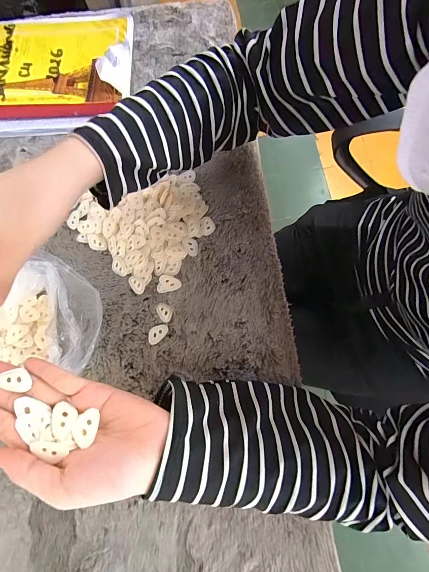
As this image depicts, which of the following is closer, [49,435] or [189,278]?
[49,435]

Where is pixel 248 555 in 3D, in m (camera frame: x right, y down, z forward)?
(0.032, 0.254, 0.289)

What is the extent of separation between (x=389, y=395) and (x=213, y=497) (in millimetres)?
423

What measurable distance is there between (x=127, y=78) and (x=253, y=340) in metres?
0.41

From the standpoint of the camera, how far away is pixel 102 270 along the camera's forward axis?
1.241ft

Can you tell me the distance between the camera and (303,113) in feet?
1.10

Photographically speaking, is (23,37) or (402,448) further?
(23,37)

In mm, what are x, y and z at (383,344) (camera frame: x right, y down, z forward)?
(277, 96, 504)

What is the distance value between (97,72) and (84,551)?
57.1 centimetres

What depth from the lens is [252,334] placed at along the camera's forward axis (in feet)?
1.14

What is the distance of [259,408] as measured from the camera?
0.29 m

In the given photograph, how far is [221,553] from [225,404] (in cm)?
14.6

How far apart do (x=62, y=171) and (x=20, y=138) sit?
0.932ft

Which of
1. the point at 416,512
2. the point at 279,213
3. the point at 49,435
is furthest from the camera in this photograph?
the point at 279,213

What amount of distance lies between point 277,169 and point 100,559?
115.8 cm

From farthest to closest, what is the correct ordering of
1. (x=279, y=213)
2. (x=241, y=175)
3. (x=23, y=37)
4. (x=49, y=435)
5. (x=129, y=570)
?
(x=279, y=213)
(x=23, y=37)
(x=241, y=175)
(x=129, y=570)
(x=49, y=435)

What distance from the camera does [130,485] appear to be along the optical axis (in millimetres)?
207

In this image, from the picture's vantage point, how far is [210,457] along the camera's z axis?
0.768 ft

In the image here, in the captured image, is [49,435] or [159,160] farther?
[159,160]

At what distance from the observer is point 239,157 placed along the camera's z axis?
417mm

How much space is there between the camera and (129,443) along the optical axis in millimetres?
222

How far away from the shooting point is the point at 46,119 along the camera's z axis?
434 mm

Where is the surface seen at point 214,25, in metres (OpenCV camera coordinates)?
(0.000, -0.396, 0.467)
